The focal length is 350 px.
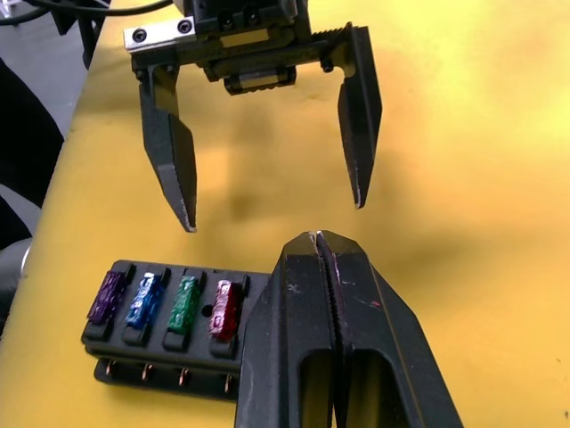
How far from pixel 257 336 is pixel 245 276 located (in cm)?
7.8

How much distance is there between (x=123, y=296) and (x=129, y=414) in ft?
0.16

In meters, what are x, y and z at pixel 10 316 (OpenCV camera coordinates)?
(-0.133, 0.050, 0.166)

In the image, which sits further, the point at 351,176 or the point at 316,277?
the point at 351,176

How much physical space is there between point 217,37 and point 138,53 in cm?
3.5

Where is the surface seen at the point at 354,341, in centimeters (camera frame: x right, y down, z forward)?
(1.2, 2.1, 5.8)

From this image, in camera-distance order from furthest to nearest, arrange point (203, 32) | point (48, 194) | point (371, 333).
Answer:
point (48, 194)
point (203, 32)
point (371, 333)

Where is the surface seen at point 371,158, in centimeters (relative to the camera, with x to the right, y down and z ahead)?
(3.8, -2.4, 14.9)

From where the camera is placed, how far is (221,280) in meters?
0.14

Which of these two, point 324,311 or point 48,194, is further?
point 48,194

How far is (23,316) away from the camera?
16.4 cm

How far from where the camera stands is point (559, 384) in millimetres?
128

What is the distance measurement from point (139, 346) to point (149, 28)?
0.412 ft

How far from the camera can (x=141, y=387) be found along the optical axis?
0.13m

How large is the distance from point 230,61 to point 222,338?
120 millimetres

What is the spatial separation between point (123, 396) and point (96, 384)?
0.044ft

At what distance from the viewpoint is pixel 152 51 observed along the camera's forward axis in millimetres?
143

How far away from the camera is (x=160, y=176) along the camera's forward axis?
145 millimetres

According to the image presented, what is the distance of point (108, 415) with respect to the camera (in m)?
0.14

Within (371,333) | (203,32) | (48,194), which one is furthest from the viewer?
(48,194)

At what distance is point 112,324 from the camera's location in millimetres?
128

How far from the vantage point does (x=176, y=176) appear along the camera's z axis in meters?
0.14

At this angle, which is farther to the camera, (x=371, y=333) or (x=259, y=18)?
(x=259, y=18)
